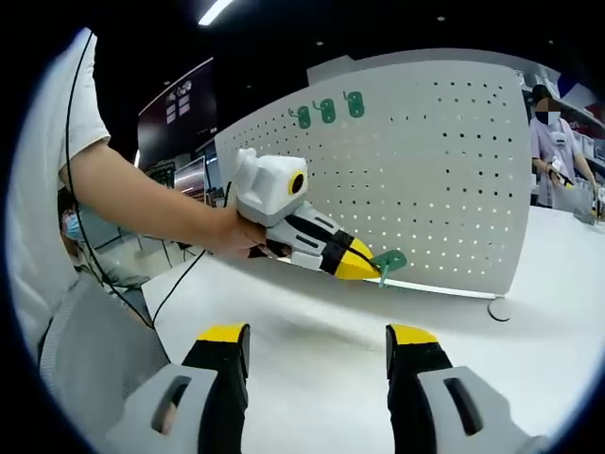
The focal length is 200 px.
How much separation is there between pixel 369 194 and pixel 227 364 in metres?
0.301

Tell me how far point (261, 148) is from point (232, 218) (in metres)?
0.259

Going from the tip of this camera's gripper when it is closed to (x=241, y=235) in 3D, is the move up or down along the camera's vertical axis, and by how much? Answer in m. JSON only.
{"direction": "up", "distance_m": 0.052}

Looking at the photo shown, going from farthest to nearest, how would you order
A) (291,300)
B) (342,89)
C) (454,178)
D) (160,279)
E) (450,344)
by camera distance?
1. (160,279)
2. (291,300)
3. (342,89)
4. (454,178)
5. (450,344)

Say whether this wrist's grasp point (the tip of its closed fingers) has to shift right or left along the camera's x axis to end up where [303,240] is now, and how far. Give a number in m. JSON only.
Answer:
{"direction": "left", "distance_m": 0.022}

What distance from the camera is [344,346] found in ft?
0.774

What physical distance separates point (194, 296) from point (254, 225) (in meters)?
0.316

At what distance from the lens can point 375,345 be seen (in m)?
0.227

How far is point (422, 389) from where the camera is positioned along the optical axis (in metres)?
0.041

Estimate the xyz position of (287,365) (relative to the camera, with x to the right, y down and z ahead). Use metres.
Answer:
(-0.033, 0.171, 0.216)

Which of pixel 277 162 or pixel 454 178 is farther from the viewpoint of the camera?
pixel 454 178

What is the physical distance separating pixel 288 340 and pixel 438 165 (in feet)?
1.074

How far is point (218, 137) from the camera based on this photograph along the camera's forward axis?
49.4 centimetres

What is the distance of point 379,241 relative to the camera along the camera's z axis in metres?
0.330

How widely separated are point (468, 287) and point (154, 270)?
3.259 m

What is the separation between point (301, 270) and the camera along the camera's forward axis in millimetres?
452

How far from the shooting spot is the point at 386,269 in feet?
0.656

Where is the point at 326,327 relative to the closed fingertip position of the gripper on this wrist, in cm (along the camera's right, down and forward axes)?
(0.8, 8.6, 14.8)

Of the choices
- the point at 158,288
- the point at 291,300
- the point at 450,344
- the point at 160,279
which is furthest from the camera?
the point at 160,279

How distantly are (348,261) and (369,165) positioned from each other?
0.167 metres

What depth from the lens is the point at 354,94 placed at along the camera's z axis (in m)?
0.253

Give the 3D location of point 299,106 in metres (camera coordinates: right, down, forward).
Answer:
(-0.027, -0.233, 0.315)

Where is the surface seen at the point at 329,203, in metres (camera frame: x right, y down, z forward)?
(0.029, -0.053, 0.362)

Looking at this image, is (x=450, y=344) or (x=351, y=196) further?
(x=351, y=196)

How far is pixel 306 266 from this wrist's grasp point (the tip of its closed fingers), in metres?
0.088

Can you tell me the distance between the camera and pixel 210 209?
0.730 ft

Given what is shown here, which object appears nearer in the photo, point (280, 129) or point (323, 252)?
point (323, 252)
